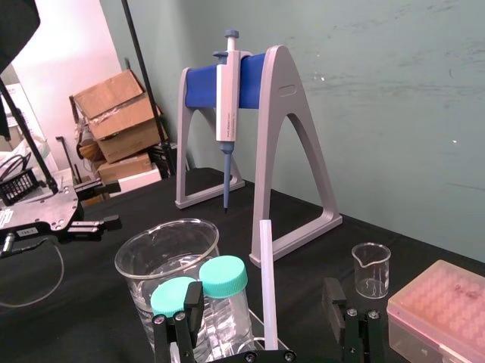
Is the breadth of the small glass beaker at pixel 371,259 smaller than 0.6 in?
No

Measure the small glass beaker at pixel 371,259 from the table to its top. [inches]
2.0 in

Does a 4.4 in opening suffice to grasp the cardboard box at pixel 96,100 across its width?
No

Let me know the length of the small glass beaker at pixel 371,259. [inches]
2.4 in

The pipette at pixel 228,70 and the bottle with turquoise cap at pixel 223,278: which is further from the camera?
The pipette

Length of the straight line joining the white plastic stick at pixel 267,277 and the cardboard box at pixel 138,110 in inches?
69.9 in

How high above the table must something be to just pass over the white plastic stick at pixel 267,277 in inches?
6.7 in

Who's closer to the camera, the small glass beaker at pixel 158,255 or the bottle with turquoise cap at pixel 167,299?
The bottle with turquoise cap

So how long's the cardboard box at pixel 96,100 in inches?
13.6 in

